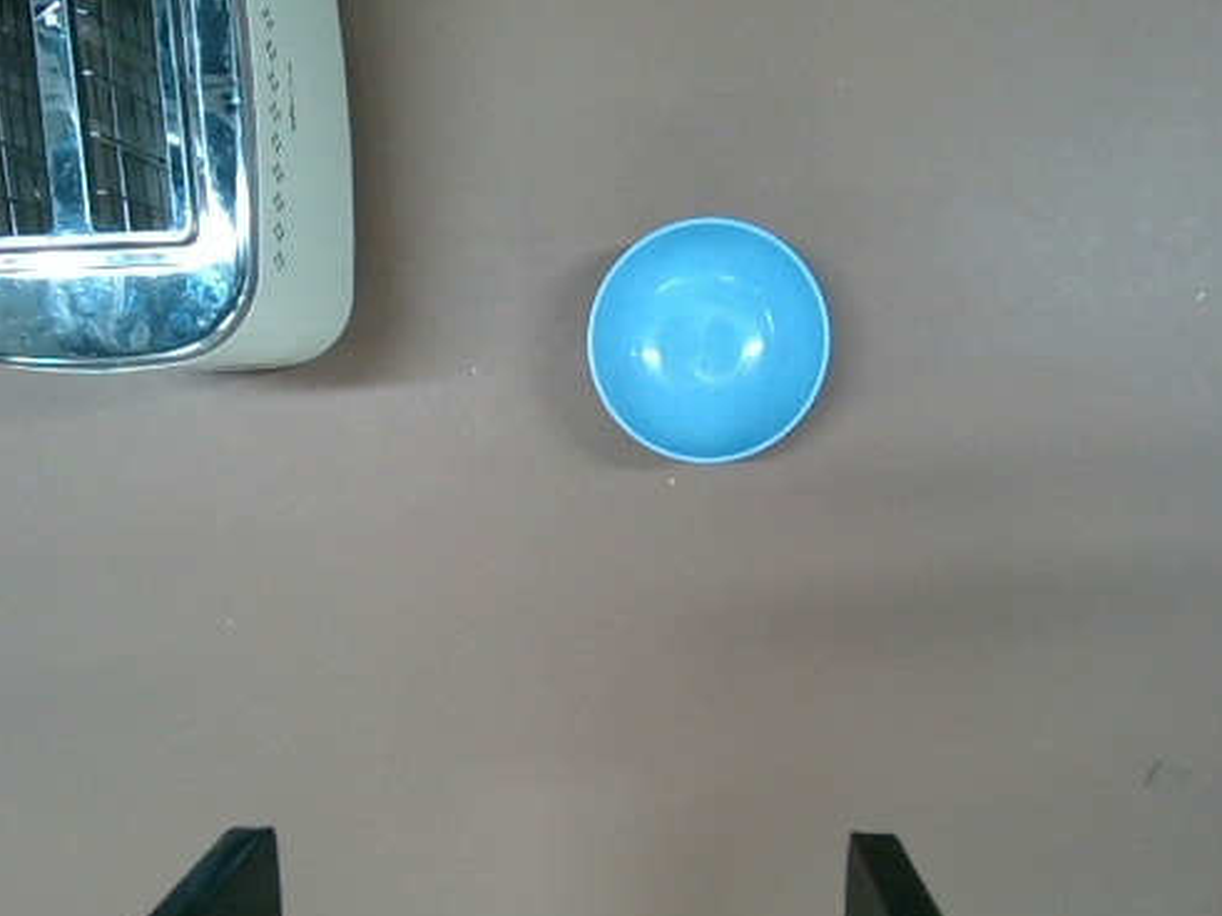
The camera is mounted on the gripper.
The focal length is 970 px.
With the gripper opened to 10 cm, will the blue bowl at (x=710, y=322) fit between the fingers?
No

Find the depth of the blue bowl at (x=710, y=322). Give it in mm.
About 571 mm.

